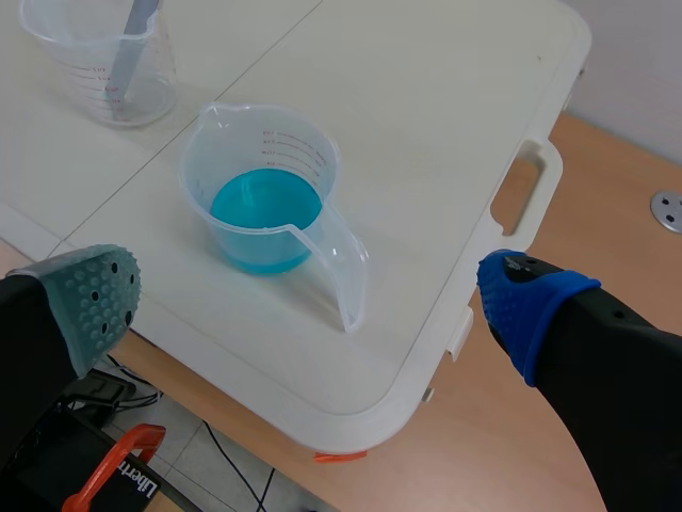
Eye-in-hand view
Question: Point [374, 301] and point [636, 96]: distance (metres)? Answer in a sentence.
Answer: In the real scene, point [374, 301] and point [636, 96] are separated by 0.632 metres, point to point.

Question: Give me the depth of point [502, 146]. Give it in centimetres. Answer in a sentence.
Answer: Point [502, 146] is at a depth of 38.4 centimetres.

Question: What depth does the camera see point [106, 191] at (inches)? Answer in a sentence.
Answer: The distance between the lens and point [106, 191] is 12.7 inches.

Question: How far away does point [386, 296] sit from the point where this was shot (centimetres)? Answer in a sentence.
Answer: In this image, the depth of point [386, 296] is roughly 31.0 centimetres.

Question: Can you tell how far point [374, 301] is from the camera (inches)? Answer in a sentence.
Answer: Point [374, 301] is at a depth of 12.1 inches.

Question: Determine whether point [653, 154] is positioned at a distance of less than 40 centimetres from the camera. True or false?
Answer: False.

